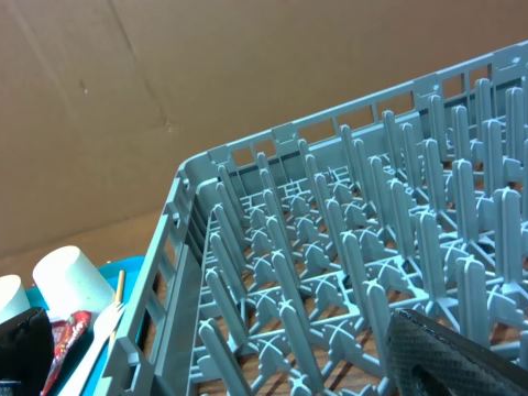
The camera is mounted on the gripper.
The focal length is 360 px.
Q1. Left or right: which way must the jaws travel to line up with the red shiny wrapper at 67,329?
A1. left

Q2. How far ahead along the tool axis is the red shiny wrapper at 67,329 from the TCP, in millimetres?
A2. 218 millimetres

